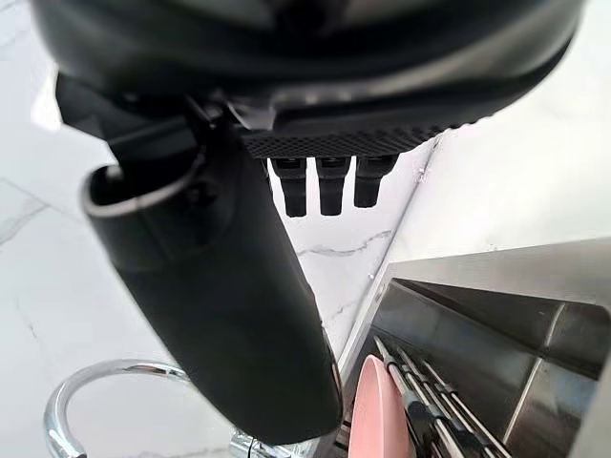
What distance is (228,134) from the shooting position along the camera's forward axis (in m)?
0.054

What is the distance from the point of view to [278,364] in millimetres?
73

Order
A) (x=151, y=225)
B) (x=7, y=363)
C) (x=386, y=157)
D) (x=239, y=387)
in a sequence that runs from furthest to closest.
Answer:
(x=7, y=363)
(x=386, y=157)
(x=239, y=387)
(x=151, y=225)

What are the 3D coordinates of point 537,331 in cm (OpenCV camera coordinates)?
(11.1, 4.8, 14.0)

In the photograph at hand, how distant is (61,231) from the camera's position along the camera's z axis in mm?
492

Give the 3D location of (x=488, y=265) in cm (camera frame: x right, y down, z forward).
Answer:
(7.8, 1.4, 12.6)

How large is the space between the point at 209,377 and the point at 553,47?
9.7cm

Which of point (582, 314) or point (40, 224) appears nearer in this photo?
point (582, 314)

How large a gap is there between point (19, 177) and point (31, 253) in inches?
5.15

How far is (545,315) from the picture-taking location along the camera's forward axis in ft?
0.353

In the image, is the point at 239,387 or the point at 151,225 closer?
the point at 151,225

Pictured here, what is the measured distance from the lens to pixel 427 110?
0.185 feet

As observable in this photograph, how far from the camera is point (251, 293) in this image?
6.1 centimetres

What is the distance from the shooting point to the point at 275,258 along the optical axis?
6.4 cm

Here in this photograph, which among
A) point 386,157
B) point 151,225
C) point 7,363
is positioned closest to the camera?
point 151,225

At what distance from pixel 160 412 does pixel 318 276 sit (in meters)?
0.387

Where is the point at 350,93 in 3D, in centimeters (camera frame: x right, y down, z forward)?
(0.7, -2.5, 5.1)

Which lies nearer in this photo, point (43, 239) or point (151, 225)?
point (151, 225)

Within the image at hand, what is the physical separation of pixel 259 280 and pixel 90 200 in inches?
1.29

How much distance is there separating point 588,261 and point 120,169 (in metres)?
0.115

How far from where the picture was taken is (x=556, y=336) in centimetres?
12.1

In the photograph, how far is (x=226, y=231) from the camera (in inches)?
2.13

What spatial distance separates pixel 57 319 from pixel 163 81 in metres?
0.631
